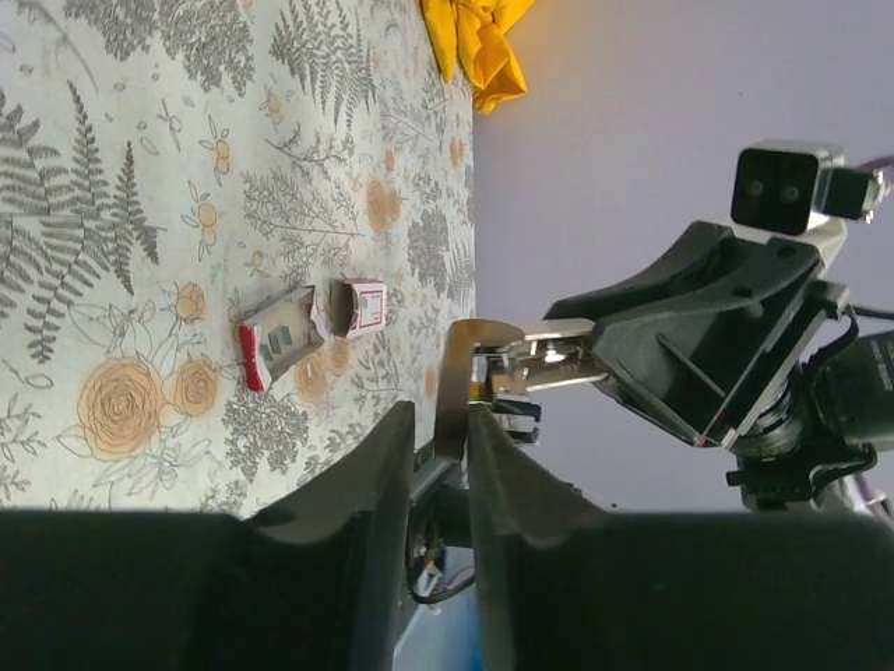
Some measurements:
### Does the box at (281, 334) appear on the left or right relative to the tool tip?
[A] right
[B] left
B

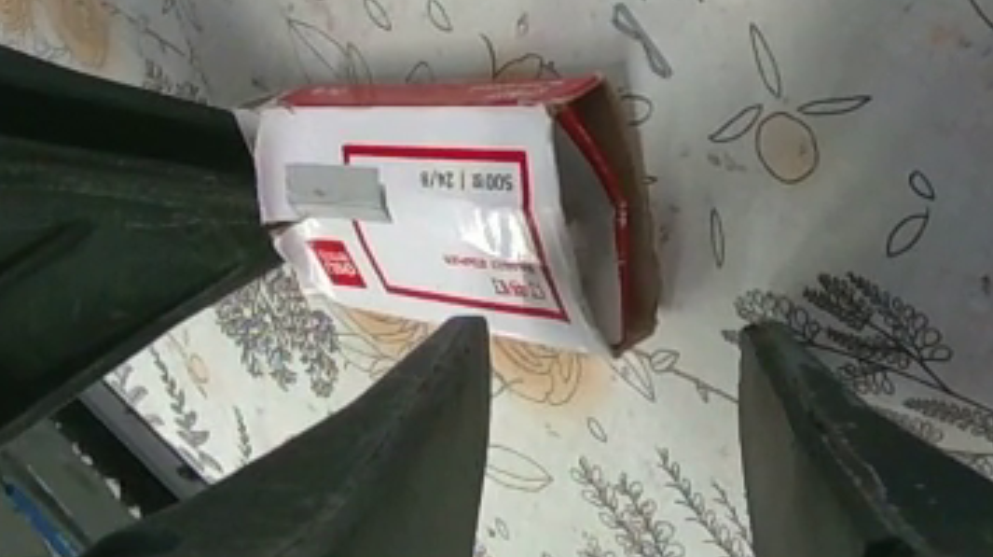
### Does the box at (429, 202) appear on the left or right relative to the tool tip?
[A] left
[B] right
A

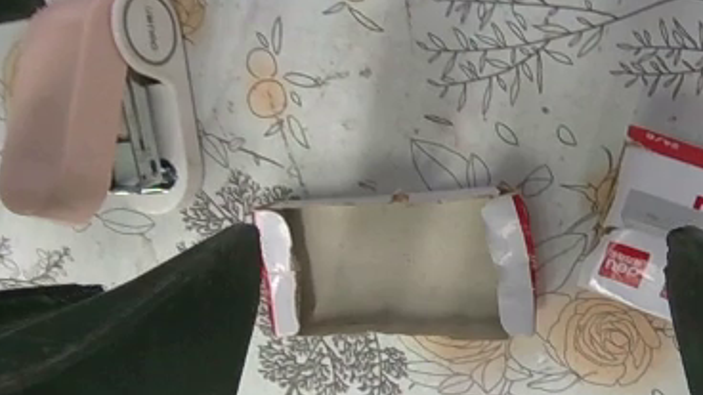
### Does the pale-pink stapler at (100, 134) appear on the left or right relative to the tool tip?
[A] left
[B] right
A

